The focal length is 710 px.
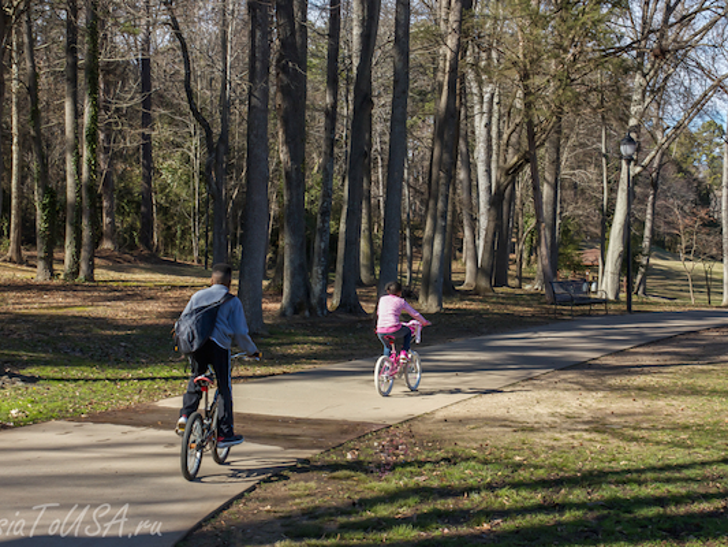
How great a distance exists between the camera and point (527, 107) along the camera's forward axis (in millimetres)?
23198

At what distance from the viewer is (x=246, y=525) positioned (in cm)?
497

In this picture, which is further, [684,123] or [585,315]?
[684,123]

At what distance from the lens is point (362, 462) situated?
21.3 feet

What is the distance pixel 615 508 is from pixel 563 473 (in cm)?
87

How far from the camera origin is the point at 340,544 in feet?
15.3

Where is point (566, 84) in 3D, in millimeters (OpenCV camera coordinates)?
(6267, -5868, 22158)

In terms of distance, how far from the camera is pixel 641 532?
4.88 meters

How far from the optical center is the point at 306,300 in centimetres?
1756

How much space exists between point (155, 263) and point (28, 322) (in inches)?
808

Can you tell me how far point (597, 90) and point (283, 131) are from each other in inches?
436

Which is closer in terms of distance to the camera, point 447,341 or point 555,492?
point 555,492

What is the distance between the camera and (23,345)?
12.0m

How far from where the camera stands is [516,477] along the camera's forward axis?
609cm

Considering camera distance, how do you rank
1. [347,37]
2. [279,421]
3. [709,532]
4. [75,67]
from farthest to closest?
[347,37]
[75,67]
[279,421]
[709,532]

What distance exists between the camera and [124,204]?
1703 inches

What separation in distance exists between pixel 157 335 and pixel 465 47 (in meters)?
14.6

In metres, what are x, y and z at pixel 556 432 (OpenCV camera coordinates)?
(2.10, 1.74, 7.81)

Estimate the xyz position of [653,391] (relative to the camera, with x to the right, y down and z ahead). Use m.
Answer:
(4.16, 1.70, 10.30)

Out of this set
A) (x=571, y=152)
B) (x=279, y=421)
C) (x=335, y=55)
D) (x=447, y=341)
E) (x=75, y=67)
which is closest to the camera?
(x=279, y=421)

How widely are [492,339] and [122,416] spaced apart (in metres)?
9.81

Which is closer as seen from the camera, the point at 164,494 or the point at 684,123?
the point at 164,494

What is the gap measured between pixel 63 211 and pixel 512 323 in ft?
86.3
